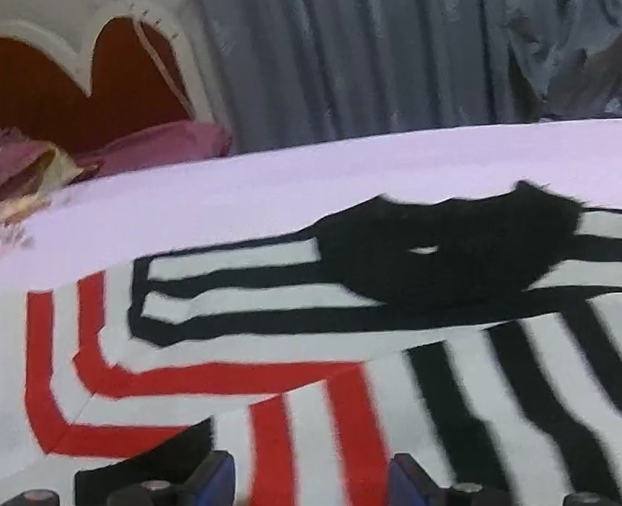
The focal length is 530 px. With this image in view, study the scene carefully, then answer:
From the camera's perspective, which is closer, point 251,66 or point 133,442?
point 133,442

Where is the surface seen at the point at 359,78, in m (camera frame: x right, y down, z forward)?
(0.127, -0.469, 1.377)

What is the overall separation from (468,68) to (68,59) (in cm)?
118.2

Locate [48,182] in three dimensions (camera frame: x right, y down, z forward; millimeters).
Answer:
(-754, -227, 1419)

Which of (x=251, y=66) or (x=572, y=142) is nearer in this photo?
(x=572, y=142)

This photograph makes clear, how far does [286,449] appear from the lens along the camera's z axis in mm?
188

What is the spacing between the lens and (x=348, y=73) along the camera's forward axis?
1.375 meters

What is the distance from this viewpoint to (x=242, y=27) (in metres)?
1.359

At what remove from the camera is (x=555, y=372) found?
196 millimetres

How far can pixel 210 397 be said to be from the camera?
234 mm

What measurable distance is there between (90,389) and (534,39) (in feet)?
4.284

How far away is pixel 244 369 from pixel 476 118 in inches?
50.66

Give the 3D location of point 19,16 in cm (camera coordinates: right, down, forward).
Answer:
(-94.2, -81.9, 145.9)

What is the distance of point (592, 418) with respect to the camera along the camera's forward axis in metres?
0.171

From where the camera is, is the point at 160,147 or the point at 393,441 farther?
the point at 160,147

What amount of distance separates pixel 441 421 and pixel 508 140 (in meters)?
0.272

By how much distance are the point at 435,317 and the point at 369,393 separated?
59mm

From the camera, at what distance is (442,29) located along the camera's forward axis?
49.46 inches

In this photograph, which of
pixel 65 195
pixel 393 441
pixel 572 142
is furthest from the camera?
pixel 65 195

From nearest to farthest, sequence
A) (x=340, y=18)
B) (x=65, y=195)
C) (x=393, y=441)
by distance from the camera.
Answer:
(x=393, y=441)
(x=65, y=195)
(x=340, y=18)

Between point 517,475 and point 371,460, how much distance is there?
0.168 ft

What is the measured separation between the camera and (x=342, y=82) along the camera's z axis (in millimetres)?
1394

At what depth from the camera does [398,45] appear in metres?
1.310
